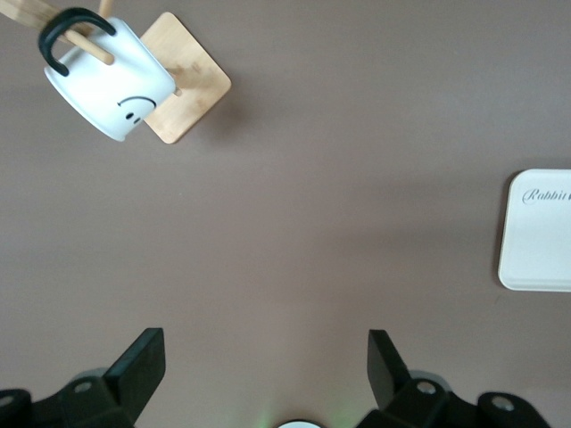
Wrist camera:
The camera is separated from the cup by 33.3 cm.
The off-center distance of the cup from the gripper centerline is 15.5 cm to the left.
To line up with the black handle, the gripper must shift left.
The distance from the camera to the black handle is 28.7 cm.
